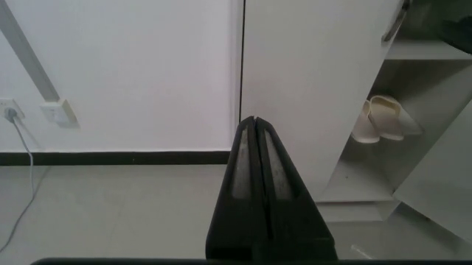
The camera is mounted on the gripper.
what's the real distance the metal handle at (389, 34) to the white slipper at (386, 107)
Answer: 39.1 centimetres.
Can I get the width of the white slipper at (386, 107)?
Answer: 8.8 centimetres.
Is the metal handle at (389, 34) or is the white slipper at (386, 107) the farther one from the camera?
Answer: The white slipper.
